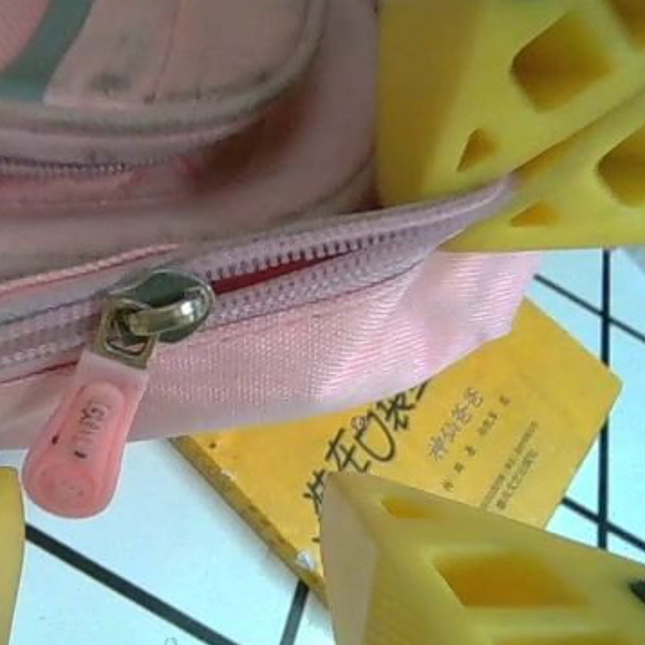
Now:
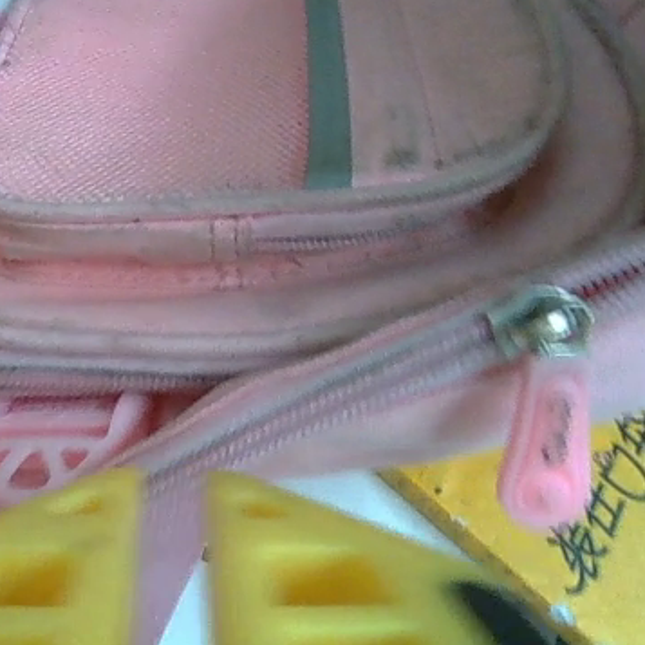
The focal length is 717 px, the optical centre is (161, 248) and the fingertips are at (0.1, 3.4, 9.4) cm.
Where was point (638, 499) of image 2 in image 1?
[381, 459]
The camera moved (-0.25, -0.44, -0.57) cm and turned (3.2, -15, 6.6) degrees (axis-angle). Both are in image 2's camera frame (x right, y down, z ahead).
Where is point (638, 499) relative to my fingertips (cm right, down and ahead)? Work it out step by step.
Match in image 1: (381, 459)
Lens distortion: small
With the camera's turn undone = (381, 459) rotated by (-3.2, 15, -6.6) degrees = (647, 492)
Shift in x = 647 - 638 = 9 px, too small to triangulate
Depth ≈ 20.2 cm
Right of the camera ≈ 13.6 cm
Down from the camera ≈ 7.2 cm
Offset = (right, down, depth) - fingertips = (13.6, 7.2, 20.2) - (0.1, 3.4, 9.4) = (13.5, 3.8, 10.8) cm
If I closed now, would that point be between the fingertips? no
